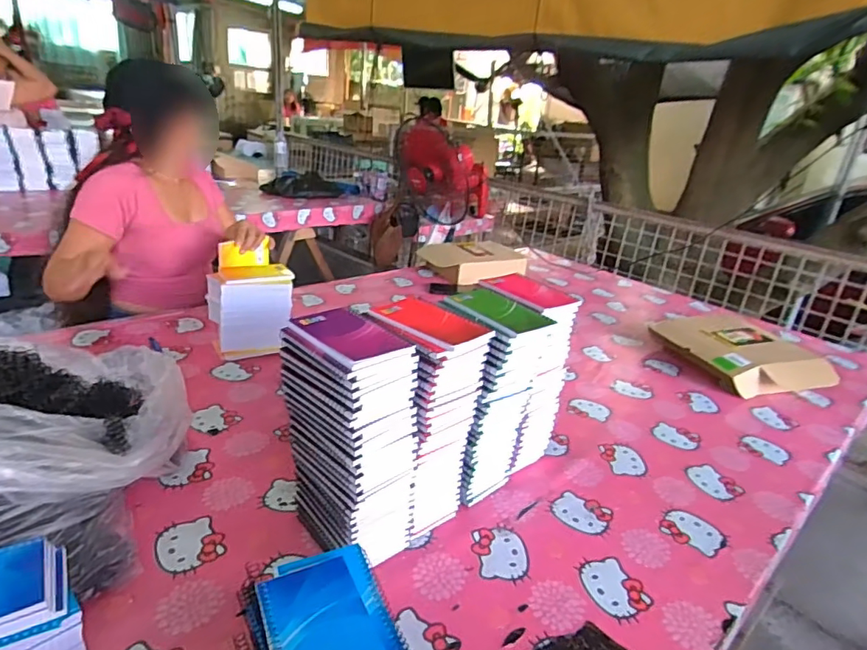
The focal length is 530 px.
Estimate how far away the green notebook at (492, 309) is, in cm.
69.2
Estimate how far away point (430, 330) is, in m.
0.619
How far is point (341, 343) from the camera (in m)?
0.573
